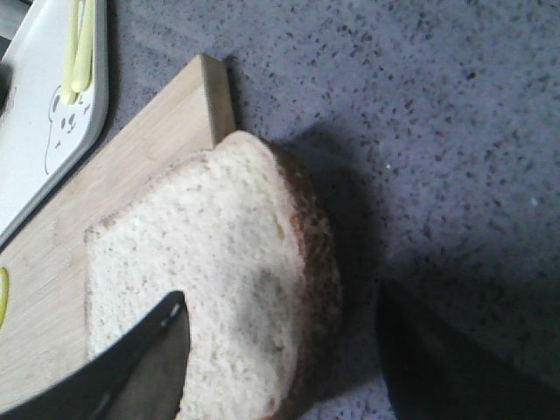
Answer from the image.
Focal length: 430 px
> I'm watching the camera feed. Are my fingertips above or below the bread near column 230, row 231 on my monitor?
Below
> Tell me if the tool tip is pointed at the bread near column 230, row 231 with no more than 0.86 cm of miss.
No
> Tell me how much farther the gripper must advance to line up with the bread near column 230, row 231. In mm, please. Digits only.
35
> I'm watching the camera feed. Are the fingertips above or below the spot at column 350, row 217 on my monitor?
Below
